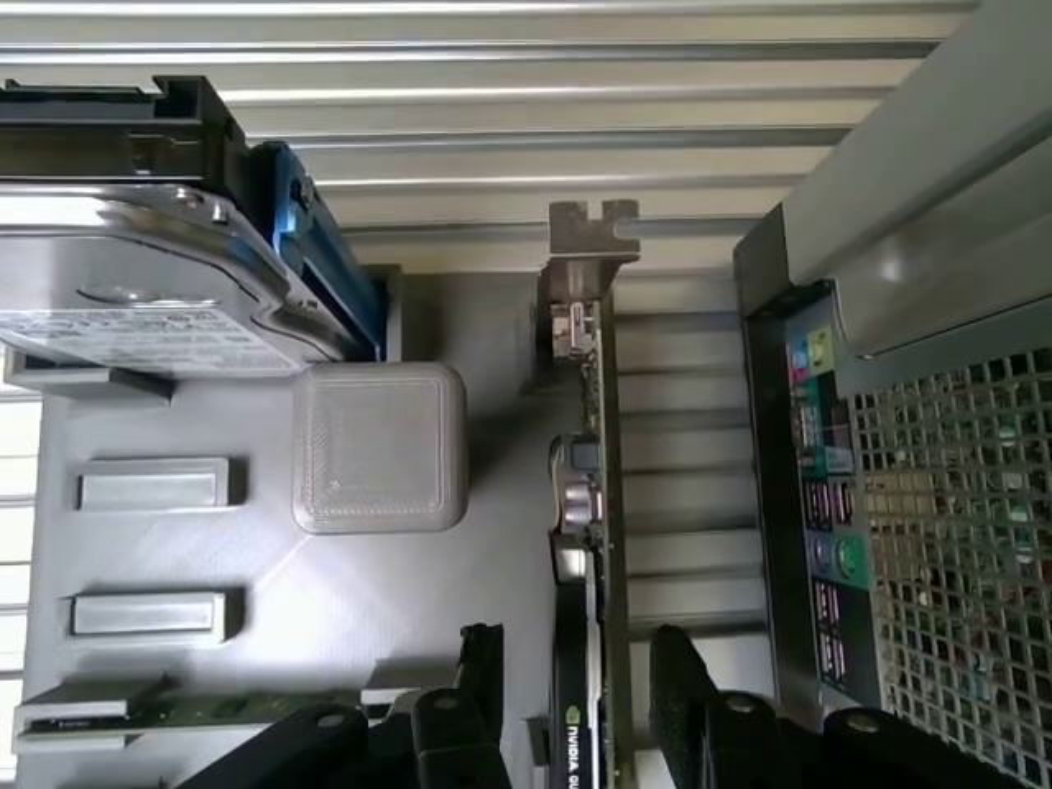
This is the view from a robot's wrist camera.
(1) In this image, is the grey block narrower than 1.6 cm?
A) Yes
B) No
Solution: B
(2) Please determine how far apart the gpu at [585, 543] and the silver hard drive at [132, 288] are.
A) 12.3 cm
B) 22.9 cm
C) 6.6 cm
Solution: A
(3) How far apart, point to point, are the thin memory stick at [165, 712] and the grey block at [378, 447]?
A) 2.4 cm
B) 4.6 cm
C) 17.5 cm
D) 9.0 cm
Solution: C
